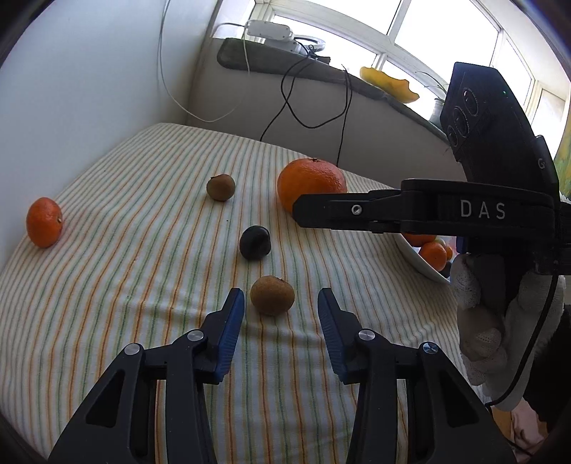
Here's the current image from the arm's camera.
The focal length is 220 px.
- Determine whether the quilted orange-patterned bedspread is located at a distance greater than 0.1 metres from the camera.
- I'd need a view that shows the quilted orange-patterned bedspread, and this one doesn't.
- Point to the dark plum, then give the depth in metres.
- 254,243, 0.154 metres
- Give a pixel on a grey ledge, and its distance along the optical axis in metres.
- 286,64, 0.386 metres
